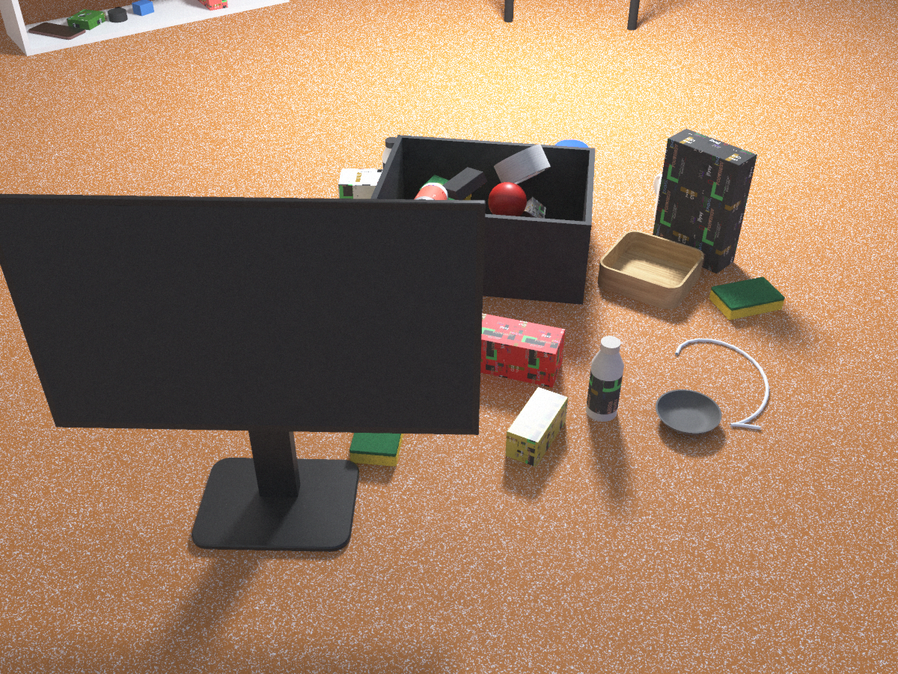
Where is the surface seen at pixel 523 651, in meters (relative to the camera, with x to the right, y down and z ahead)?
(0.092, 0.389, 1.167)

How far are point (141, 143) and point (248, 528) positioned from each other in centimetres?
129.1

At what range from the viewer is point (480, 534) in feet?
4.313

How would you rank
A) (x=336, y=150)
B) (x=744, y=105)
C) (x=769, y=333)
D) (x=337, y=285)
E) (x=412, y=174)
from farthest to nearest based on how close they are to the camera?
1. (x=744, y=105)
2. (x=336, y=150)
3. (x=412, y=174)
4. (x=769, y=333)
5. (x=337, y=285)

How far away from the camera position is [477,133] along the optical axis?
231.6cm

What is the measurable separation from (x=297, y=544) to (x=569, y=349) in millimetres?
607

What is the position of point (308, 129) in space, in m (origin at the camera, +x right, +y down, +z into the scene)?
(-0.346, -0.510, 2.330)

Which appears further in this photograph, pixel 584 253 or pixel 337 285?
pixel 584 253

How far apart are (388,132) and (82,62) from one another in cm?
99.0

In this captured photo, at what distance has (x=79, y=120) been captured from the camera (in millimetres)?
2367

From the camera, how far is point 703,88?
2.536 m

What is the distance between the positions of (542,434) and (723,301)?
0.522 m

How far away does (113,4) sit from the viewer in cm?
305.8

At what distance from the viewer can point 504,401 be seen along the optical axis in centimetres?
153.6

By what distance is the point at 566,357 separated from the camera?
5.331 feet

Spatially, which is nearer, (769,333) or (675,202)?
(769,333)

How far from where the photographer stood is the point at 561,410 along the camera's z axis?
145.3cm
